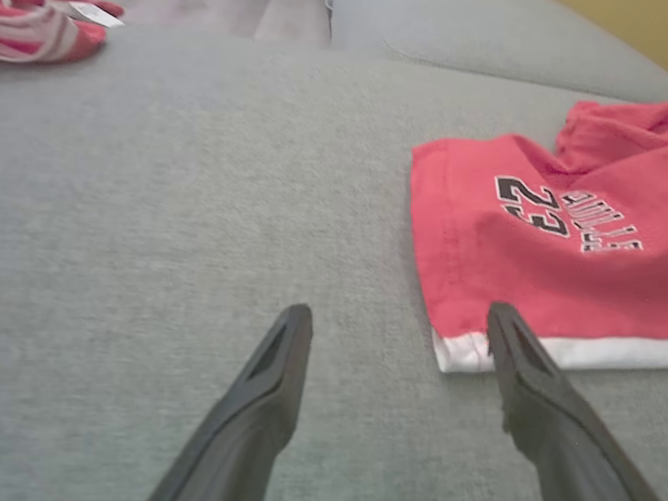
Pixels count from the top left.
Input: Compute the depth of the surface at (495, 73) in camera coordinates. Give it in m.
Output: Depth: 0.593 meters.
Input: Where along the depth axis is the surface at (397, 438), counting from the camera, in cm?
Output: It's about 13.4 centimeters away.
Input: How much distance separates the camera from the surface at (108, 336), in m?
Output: Estimated at 0.150 meters.
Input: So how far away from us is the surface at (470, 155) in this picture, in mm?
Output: Roughly 220 millimeters from the viewpoint.
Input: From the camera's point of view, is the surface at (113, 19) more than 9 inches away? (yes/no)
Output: yes
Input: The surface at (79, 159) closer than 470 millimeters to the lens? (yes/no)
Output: yes
